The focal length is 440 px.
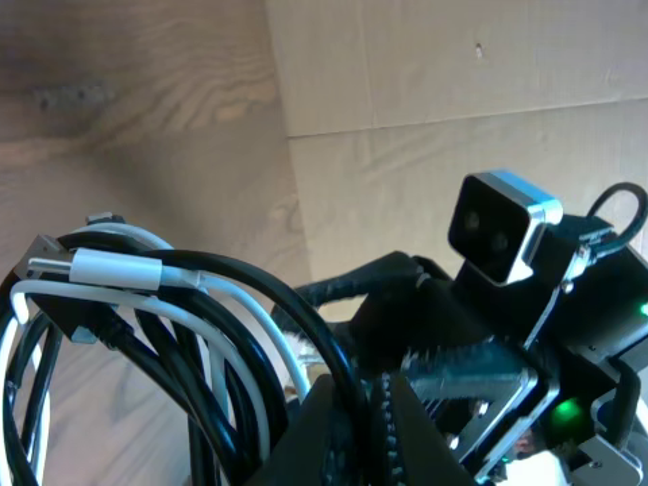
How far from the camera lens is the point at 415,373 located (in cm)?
16.0

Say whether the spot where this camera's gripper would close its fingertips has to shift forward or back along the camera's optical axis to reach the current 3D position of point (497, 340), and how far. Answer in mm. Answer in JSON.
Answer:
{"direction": "forward", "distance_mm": 96}

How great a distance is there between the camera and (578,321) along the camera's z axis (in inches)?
9.15

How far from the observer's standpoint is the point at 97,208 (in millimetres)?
388

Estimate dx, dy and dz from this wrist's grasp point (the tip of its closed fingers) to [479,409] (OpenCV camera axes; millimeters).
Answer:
(54, 32, 74)

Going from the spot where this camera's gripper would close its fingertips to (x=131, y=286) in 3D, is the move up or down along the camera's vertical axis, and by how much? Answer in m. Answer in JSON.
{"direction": "up", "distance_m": 0.024}

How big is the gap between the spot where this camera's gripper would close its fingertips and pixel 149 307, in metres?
0.051

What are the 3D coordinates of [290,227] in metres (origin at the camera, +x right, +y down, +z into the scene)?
(-0.061, -0.030, 0.857)

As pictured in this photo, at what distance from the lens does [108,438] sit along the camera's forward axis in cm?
38.2

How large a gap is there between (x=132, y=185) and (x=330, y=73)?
0.506m

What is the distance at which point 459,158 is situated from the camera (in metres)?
0.819

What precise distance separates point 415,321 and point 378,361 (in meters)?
0.028

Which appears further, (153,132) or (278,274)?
(278,274)

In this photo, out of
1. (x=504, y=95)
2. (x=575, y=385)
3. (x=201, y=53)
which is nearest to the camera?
(x=575, y=385)

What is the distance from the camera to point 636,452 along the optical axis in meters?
0.254

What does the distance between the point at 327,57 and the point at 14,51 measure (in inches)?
22.57

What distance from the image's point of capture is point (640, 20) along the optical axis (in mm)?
672

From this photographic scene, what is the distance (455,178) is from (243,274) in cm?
78.9

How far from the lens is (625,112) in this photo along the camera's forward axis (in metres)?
0.724

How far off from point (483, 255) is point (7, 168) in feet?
1.023

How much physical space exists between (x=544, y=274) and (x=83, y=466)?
367 millimetres

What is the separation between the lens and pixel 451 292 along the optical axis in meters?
0.218

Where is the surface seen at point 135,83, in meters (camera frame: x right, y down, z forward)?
(-0.182, -0.156, 0.443)

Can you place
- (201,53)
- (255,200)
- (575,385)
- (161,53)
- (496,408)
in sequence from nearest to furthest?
(496,408)
(575,385)
(161,53)
(201,53)
(255,200)

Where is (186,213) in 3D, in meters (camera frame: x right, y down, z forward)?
(-0.154, -0.033, 0.514)

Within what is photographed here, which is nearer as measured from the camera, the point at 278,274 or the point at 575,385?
the point at 575,385

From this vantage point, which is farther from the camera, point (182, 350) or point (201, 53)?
point (201, 53)
